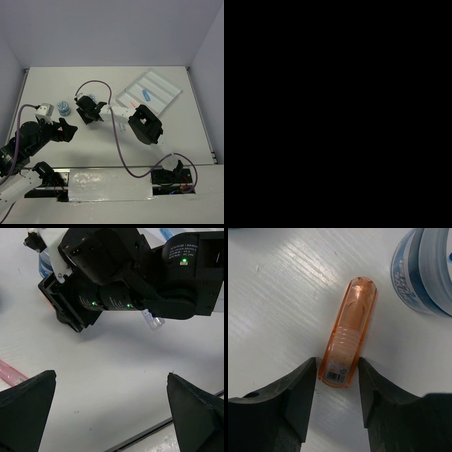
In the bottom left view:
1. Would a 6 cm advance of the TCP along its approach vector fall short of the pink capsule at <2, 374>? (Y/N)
Y.
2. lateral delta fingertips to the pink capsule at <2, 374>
Looks like 0.186 m to the left.
